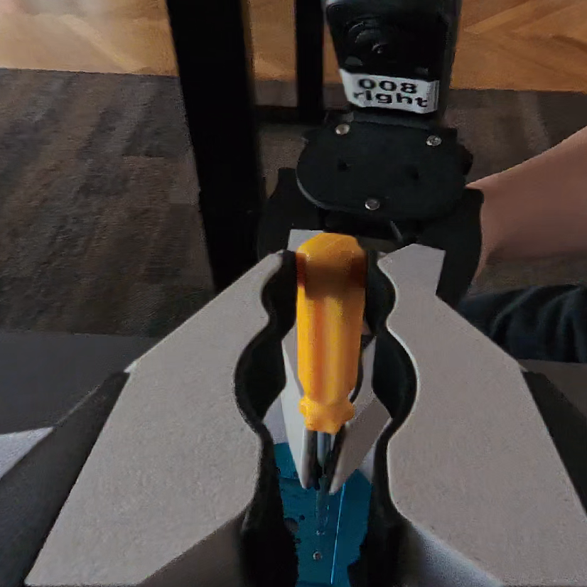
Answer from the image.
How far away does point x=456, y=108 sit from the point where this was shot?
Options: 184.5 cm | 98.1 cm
184.5 cm
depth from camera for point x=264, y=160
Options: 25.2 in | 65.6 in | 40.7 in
65.6 in
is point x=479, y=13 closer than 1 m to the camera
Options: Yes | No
No
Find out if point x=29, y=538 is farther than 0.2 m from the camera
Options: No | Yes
No
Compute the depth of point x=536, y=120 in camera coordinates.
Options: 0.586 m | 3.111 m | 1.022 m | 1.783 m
1.783 m
